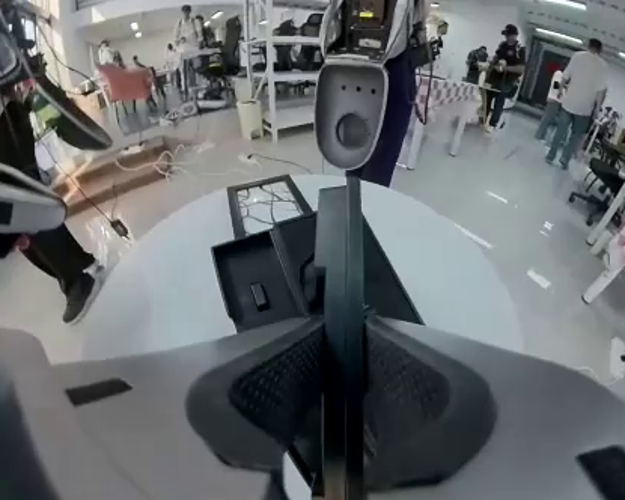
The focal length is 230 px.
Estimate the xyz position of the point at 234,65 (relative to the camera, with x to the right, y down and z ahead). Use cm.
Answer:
(-117.0, -244.5, 246.1)

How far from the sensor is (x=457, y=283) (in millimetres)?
229

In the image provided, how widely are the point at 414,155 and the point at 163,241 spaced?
183.2 cm

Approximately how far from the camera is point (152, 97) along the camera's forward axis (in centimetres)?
253.1

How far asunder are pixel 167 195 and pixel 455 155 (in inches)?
104.30

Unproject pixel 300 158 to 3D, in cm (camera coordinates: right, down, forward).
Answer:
(-12.0, -78.8, 188.3)

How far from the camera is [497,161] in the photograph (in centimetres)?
184.0

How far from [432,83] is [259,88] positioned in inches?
66.12

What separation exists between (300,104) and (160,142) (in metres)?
1.685

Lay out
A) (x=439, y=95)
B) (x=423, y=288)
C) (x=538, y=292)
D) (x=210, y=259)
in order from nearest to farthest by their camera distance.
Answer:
1. (x=423, y=288)
2. (x=210, y=259)
3. (x=538, y=292)
4. (x=439, y=95)

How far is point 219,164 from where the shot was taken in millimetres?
1864

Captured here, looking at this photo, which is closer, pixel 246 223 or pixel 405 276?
pixel 405 276

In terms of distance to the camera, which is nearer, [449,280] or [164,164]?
[449,280]

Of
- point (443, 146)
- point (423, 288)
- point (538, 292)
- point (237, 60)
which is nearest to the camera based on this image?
point (423, 288)

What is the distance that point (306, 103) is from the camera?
253.7 centimetres

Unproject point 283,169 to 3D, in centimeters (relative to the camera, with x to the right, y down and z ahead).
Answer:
(-24.3, -64.2, 176.2)

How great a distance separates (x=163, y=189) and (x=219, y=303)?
1.843 m

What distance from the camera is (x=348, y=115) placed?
0.872 m

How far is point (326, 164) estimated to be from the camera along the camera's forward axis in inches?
70.46

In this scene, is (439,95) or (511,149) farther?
(511,149)

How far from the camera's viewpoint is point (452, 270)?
242 mm

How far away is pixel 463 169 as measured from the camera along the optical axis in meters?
1.718

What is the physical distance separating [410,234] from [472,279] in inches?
3.95
